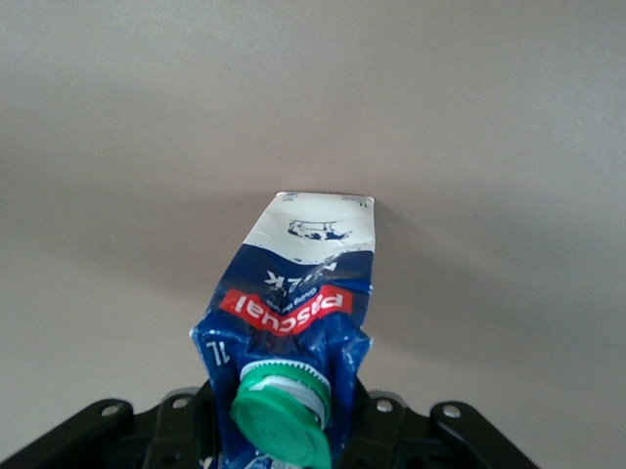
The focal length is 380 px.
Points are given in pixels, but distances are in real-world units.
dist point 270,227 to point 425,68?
15.3 cm
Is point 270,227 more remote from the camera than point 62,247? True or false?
false
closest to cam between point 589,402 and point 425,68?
point 425,68
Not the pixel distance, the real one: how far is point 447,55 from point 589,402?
31.9 cm
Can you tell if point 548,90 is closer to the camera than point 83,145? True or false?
true
